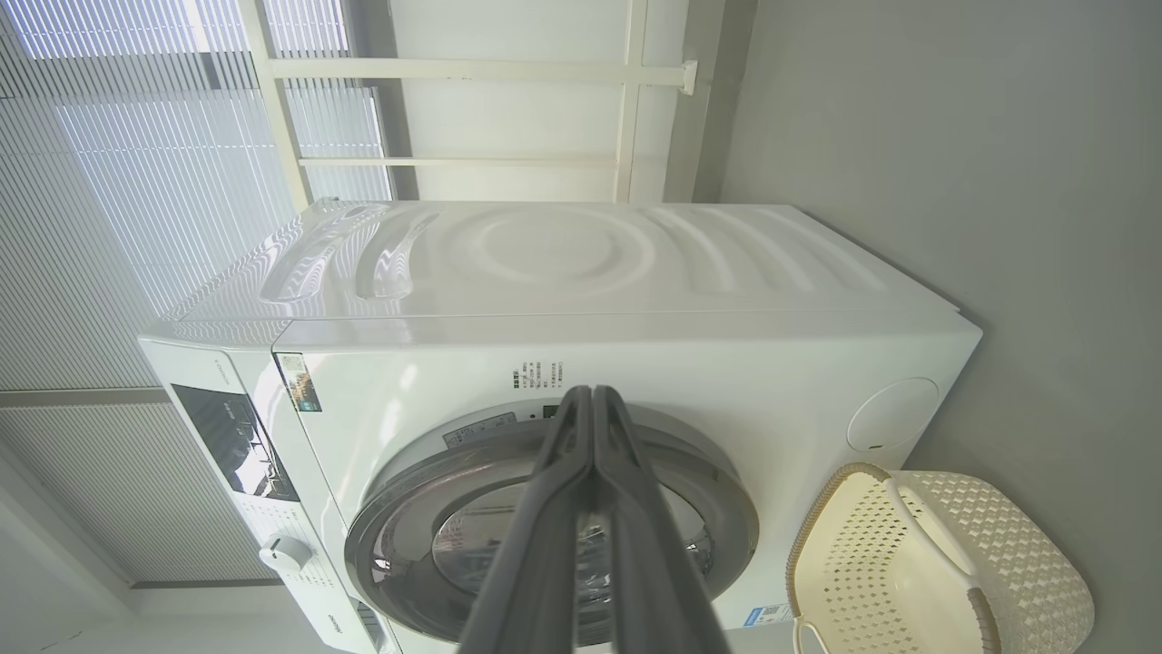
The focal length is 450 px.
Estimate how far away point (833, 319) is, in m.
0.456
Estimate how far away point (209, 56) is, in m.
1.074
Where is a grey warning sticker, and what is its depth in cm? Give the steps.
Position in the image: (296, 378)
Edges: (287, 352), (309, 412)
Span in the image = sqrt((309 - 287)^2 + (412 - 352)^2) = 64 px
Actual span ≈ 6.3 cm
Depth = focal length * actual span / span in the image = 450 * 6.3 / 64 = 44.3 cm
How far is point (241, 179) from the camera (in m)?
1.234
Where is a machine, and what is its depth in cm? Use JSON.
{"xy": [369, 361], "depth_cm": 39.6}
